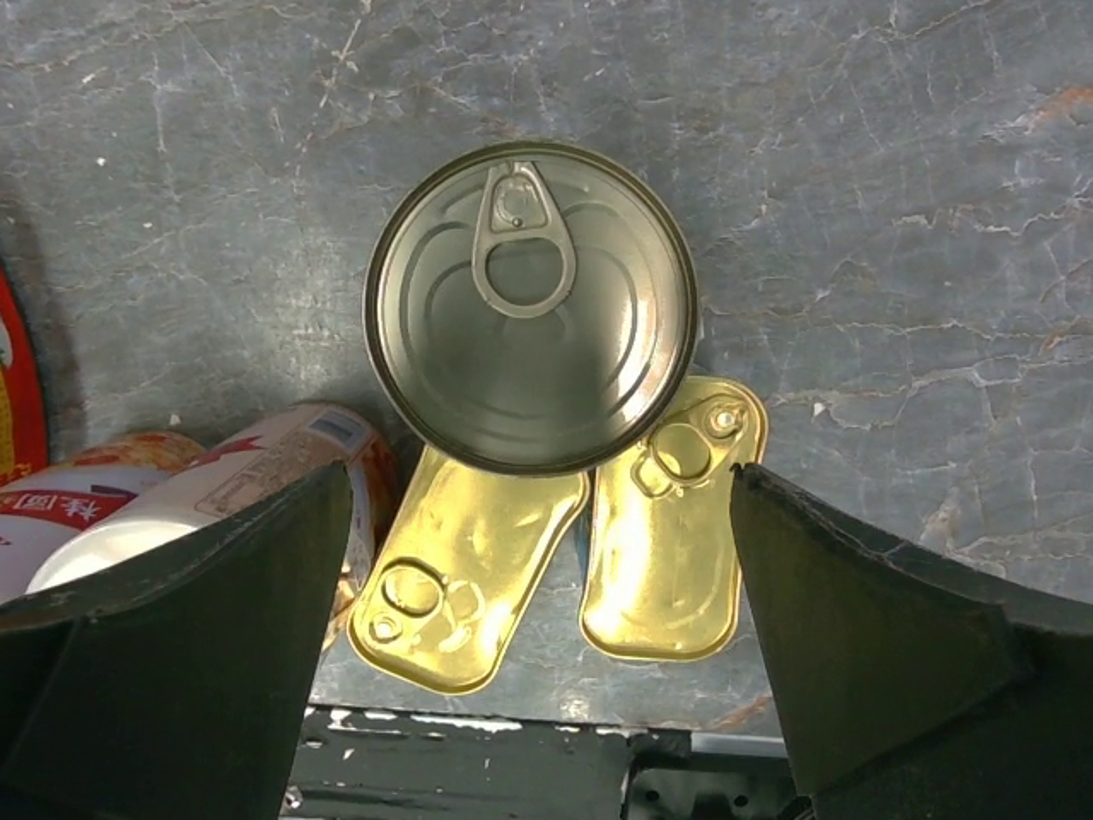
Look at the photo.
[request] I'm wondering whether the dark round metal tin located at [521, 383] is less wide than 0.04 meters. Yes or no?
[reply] No.
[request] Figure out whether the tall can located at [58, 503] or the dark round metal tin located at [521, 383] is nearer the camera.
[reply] The dark round metal tin.
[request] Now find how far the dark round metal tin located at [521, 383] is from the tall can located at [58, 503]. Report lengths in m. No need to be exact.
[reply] 0.14 meters.
